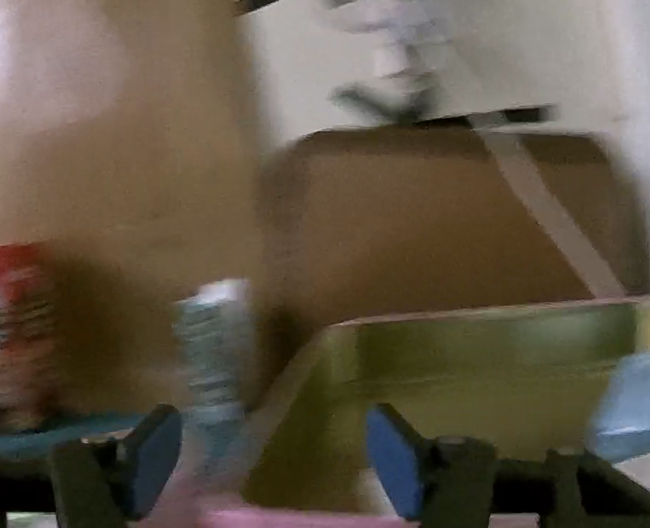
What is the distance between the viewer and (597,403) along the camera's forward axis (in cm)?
38.7

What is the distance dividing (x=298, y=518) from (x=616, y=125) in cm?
52.3

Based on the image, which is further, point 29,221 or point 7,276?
point 29,221

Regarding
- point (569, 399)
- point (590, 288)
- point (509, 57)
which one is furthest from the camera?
point (509, 57)

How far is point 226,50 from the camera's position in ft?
1.66

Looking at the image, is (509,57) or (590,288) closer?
(590,288)

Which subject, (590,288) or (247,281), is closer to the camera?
(590,288)

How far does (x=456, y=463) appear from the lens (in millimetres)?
86

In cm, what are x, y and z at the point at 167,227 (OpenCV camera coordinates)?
(-15.9, -3.8, 52.9)

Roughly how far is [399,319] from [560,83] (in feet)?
1.00

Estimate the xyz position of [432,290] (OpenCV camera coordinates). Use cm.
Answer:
(10.0, 2.4, 48.9)

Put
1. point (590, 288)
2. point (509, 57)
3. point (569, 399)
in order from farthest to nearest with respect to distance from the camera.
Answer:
1. point (509, 57)
2. point (590, 288)
3. point (569, 399)

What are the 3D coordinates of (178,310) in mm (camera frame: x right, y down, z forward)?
(-150, 48, 539)

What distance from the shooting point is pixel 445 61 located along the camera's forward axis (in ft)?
1.66

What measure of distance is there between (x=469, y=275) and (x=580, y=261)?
10.8cm

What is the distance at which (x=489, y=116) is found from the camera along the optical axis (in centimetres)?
51.1

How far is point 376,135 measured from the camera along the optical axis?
0.50m

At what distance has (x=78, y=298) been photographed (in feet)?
1.78

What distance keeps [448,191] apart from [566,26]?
0.24 meters

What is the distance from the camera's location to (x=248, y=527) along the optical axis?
0.598ft

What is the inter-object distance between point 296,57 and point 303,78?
2.4cm

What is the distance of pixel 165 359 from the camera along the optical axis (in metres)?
0.54

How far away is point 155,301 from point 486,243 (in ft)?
1.10
